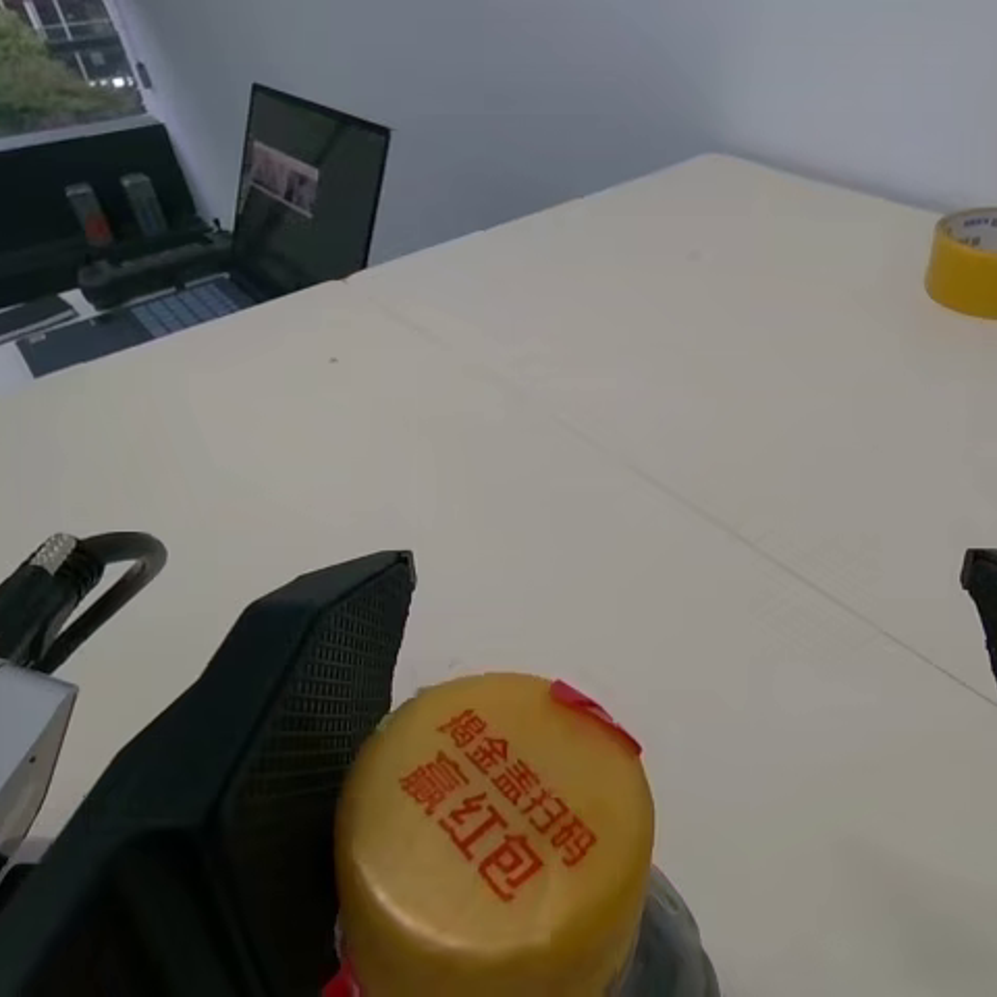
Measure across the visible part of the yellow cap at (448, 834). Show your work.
Actual size ≈ 2.8 cm
Endpoints: (335, 834), (653, 834)
Size in pixels = 653 - 335 = 318 px
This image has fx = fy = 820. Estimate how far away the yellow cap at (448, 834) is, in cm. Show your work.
Distance from the camera = focal length * actual size / size in pixels = 820 * 2.8 / 318 = 7.2 cm
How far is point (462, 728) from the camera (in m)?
0.079
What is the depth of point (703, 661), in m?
0.293
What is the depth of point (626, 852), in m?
0.071
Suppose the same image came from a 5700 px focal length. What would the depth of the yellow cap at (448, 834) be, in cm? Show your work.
Distance from the camera = focal length * actual size / size in pixels = 5700 * 2.8 / 318 = 50.2 cm
